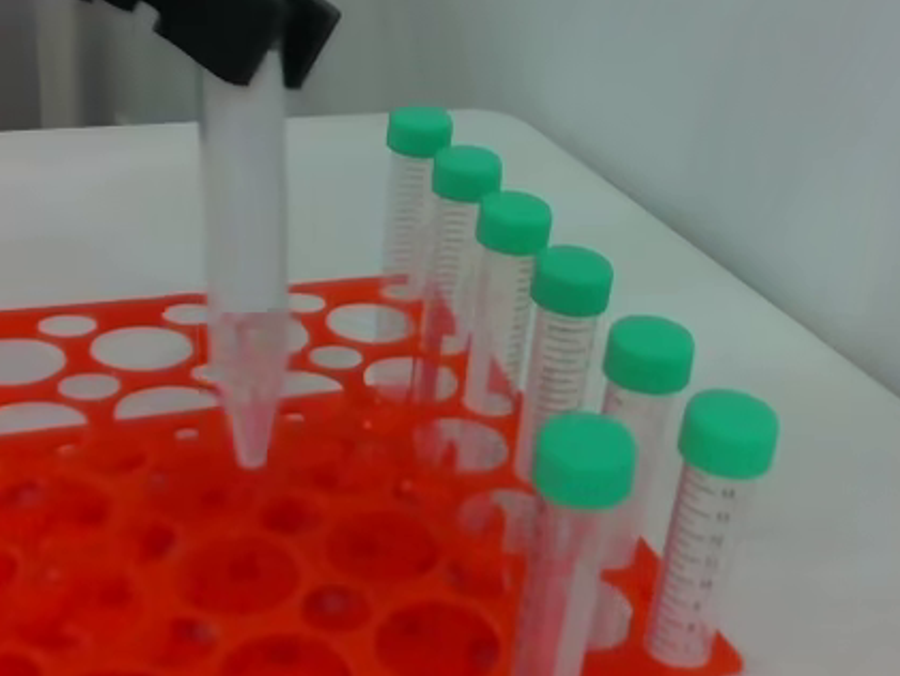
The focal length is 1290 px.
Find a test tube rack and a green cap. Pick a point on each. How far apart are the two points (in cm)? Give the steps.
Test tube rack: at (159, 619), depth ~ 28.8 cm
Green cap: at (586, 450), depth ~ 24.7 cm
Gap across the image ~ 10.2 cm
Depth gap = 28.8 - 24.7 = 4.1 cm
Distance = sqrt(gap across the image**2 + depth gap**2) = sqrt(10.2**2 + 4.1**2) = 11.0 cm
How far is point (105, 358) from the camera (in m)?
0.403
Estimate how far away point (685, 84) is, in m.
0.626
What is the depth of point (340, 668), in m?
0.278
